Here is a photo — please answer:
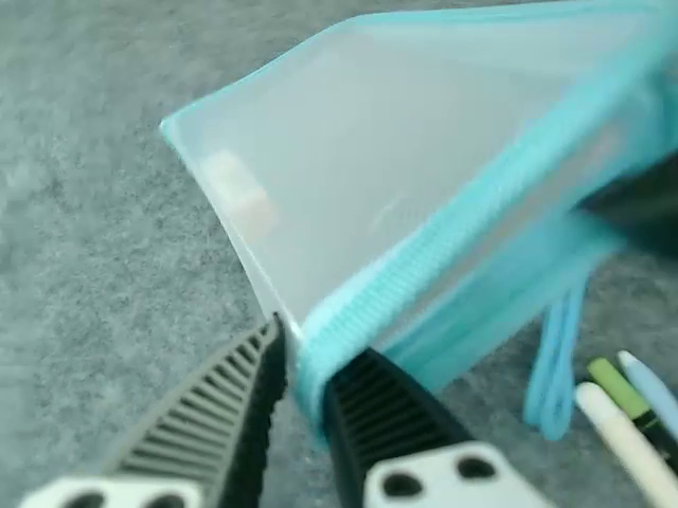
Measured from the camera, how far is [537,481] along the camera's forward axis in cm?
18.4

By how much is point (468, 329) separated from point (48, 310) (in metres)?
0.182

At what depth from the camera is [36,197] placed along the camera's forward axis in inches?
9.28

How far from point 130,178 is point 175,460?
0.195 meters

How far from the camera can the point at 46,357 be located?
0.656 ft

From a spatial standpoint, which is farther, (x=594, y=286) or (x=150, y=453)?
(x=594, y=286)

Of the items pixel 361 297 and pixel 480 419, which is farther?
pixel 480 419

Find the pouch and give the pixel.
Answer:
(391, 181)

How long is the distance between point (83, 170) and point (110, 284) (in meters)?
0.070

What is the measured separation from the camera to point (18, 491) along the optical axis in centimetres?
17.8

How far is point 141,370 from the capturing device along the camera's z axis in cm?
19.6

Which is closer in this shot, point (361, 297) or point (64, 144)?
point (361, 297)

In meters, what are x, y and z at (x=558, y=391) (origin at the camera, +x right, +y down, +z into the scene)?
(0.089, 0.053, 0.194)

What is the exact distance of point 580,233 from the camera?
0.115 metres

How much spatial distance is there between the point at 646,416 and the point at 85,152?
0.285m

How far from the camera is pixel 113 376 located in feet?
0.642

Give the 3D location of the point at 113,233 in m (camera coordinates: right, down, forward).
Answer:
(-0.105, -0.012, 0.225)

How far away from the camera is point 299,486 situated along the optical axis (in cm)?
17.6
